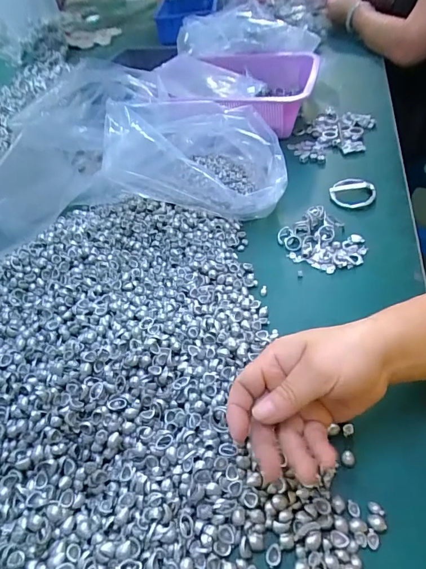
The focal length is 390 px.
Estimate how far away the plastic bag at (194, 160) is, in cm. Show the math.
Edge pixels: (104, 148), (287, 171)
Real span: about 24.7 cm
Apparent span = sqrt((287 - 104)^2 + (171 - 148)^2) = 184 px
Depth = focal length * real span / apparent span = 390 * 24.7 / 184 = 52.4 cm
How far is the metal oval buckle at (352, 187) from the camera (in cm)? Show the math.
Edge pixels: (329, 194), (376, 194)
Real span: about 6.4 cm
Apparent span = 376 - 329 = 47 px
Depth = focal length * real span / apparent span = 390 * 6.4 / 47 = 53.1 cm
